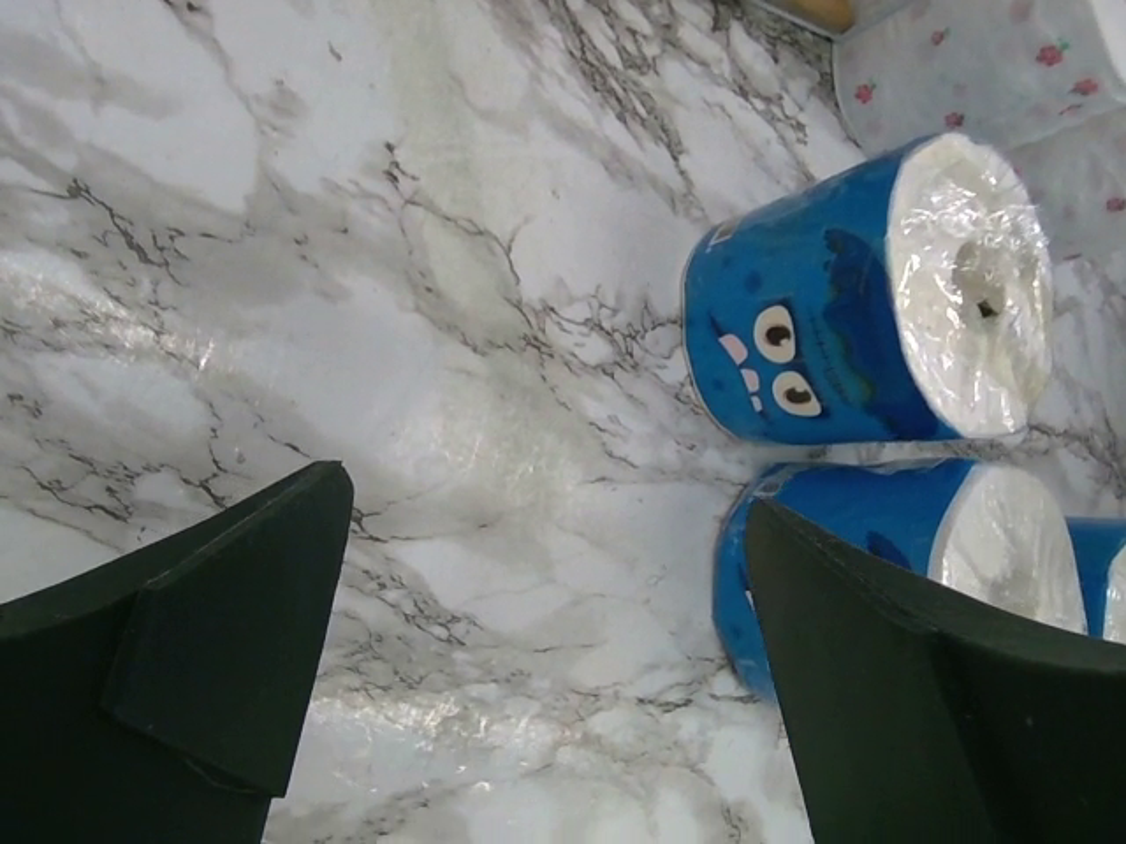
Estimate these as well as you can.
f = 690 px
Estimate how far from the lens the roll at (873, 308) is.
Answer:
about 22.2 centimeters
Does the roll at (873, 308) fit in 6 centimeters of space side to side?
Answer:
no
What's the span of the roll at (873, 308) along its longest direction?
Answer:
about 14.0 centimeters
